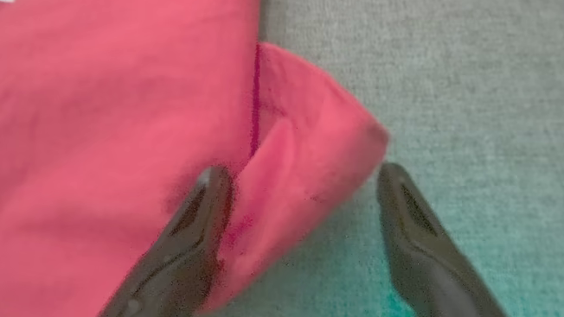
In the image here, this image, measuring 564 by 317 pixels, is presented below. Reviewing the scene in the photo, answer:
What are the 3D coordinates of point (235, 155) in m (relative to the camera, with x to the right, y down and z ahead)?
(-0.011, -0.001, 0.104)

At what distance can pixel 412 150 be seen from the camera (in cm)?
11.1

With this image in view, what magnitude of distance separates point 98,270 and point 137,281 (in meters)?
0.029

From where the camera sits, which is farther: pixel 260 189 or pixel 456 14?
pixel 456 14

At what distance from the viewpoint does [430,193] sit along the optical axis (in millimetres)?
106

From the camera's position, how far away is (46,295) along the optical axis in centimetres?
9.9

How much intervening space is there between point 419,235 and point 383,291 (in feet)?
0.075

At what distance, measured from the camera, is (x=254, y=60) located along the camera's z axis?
0.376 ft

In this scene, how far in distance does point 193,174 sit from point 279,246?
27 millimetres

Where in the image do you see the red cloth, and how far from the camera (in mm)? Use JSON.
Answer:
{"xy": [2, 126], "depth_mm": 113}

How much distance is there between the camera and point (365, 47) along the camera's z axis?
0.126 meters

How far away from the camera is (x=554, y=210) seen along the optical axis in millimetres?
101

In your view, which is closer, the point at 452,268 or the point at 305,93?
the point at 452,268

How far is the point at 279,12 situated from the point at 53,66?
0.223 ft

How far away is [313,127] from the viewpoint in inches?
3.83

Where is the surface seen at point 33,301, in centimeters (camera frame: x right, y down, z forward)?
(-5.7, 3.3, 9.9)

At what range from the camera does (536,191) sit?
103mm

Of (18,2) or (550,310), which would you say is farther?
(18,2)
